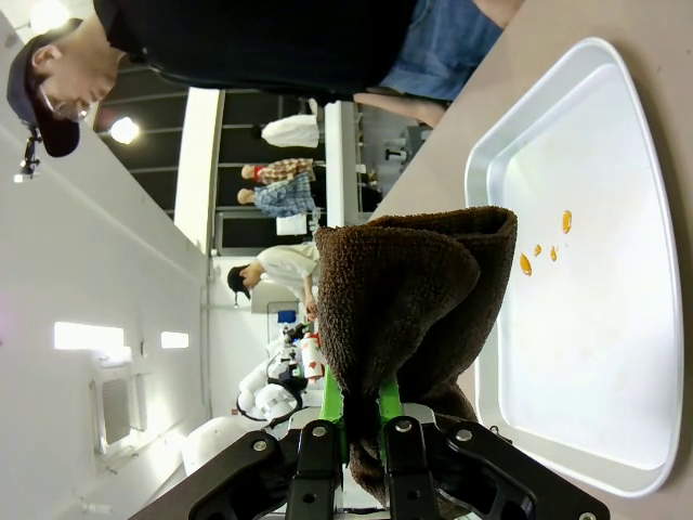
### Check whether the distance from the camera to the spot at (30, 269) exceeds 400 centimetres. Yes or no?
no

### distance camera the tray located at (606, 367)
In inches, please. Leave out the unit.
10.8

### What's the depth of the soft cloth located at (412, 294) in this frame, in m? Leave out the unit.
0.111

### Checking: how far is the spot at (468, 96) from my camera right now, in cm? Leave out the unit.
52.5

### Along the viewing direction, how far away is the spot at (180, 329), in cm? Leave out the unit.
473.1

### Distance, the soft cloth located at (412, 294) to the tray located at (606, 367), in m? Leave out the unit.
0.268

